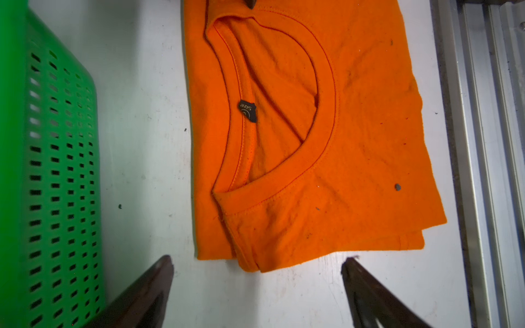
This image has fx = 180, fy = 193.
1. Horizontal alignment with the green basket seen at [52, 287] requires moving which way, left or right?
left
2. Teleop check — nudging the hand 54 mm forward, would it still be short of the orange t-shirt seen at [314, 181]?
yes
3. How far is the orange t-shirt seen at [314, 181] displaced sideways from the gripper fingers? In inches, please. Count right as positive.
+2
